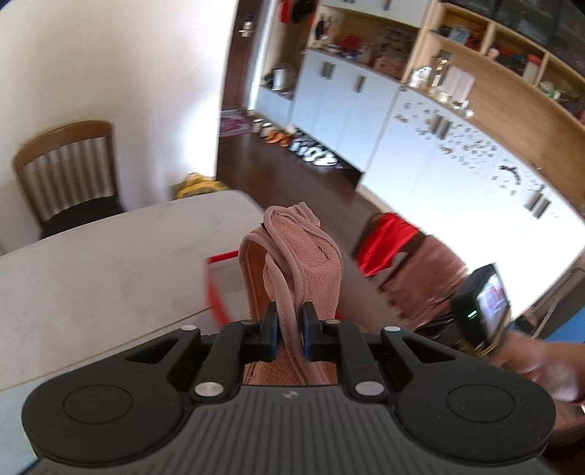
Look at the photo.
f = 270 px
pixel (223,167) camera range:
2.11 metres
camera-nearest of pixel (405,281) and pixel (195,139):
pixel (405,281)
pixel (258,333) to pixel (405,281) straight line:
0.67 metres
